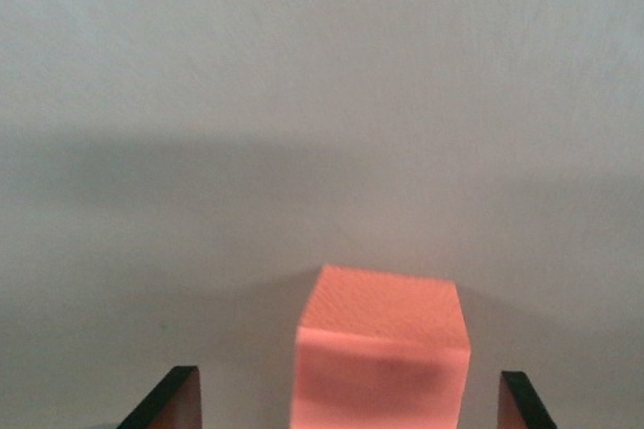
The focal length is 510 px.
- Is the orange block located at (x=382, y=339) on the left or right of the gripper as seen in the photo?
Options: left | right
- right
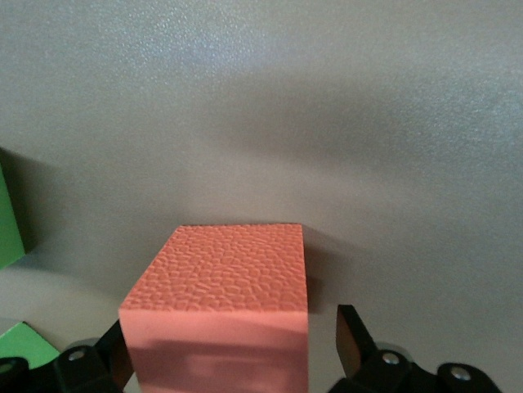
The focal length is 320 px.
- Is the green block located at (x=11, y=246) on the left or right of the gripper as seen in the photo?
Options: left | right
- left
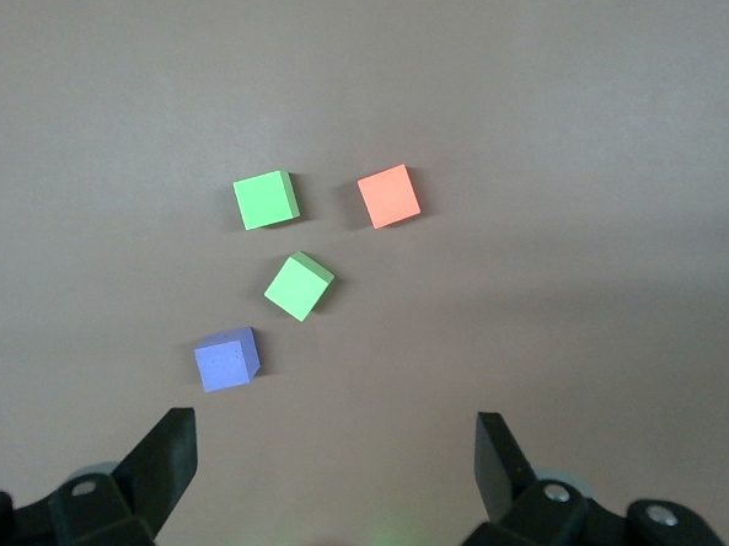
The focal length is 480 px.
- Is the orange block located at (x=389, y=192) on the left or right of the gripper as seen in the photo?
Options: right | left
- right
